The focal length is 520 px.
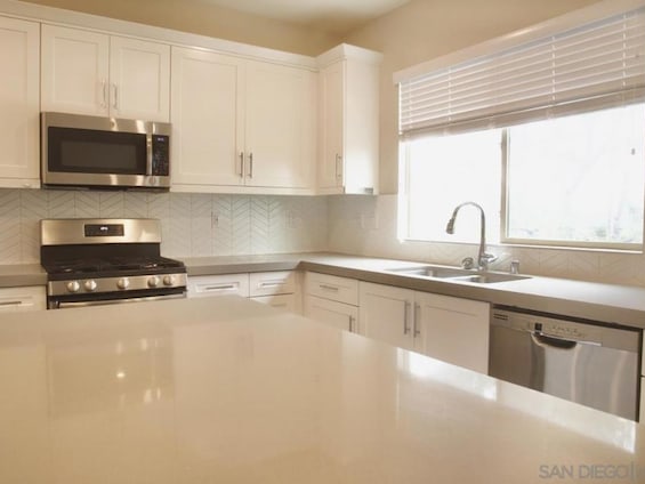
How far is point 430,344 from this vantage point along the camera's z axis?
102 inches

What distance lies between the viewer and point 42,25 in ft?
9.45

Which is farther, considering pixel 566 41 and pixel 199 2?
pixel 199 2

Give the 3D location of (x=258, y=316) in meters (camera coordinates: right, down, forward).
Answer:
(-0.18, 0.21, 1.48)

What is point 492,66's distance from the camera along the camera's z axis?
3.01 metres

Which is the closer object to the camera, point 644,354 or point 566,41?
point 644,354

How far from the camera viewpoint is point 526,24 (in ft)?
9.23

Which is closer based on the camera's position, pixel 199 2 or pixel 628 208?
pixel 628 208

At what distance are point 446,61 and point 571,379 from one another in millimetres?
2074

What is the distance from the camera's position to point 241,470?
0.58m

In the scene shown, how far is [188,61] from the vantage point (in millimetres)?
3352

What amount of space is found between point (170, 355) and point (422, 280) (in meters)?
1.73

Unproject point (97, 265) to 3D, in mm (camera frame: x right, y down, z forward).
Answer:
(-1287, 134, 2947)

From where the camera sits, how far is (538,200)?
2.90 metres

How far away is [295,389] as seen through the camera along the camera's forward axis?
2.85 feet

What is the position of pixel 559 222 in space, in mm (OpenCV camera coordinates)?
(1261, -106, 2796)

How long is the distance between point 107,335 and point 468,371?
32.5 inches

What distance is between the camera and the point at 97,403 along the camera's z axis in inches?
31.4

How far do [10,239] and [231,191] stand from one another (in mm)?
1378

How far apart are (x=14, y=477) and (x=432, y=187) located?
3.25 meters

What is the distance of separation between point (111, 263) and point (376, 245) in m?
1.85

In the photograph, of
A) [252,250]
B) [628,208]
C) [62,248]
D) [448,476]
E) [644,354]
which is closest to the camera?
[448,476]

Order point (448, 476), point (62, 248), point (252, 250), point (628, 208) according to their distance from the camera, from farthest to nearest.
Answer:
point (252, 250) > point (62, 248) > point (628, 208) > point (448, 476)
